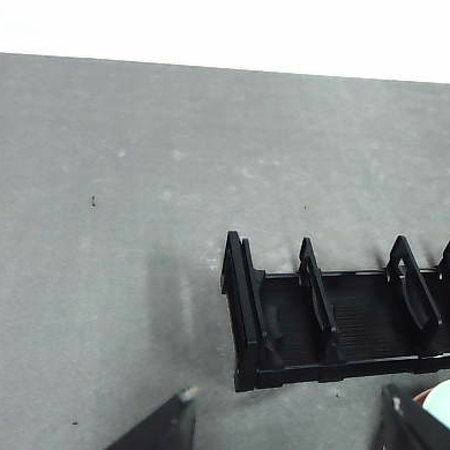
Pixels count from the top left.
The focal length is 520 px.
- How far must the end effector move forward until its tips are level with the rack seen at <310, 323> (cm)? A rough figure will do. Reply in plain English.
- The approach depth from the fingertips to the rack seen at <310, 323> is about 35 cm.
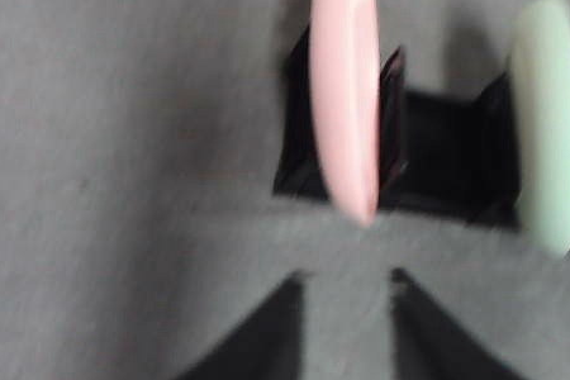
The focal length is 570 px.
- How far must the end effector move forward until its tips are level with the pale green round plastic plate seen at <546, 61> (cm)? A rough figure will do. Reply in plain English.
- The approach depth from the fingertips to the pale green round plastic plate seen at <546, 61> is about 26 cm.
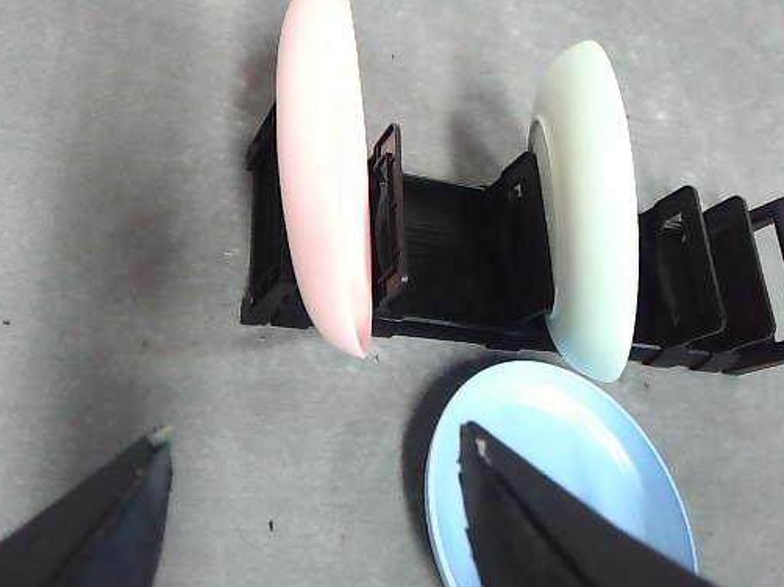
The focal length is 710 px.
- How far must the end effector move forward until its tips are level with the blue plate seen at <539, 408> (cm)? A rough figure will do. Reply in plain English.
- The approach depth from the fingertips to the blue plate seen at <539, 408> is about 30 cm.
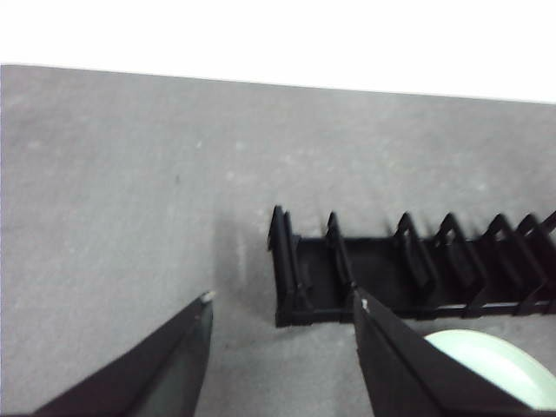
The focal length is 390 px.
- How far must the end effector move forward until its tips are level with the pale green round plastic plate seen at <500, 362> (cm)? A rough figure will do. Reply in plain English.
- The approach depth from the fingertips to the pale green round plastic plate seen at <500, 362> is about 25 cm.
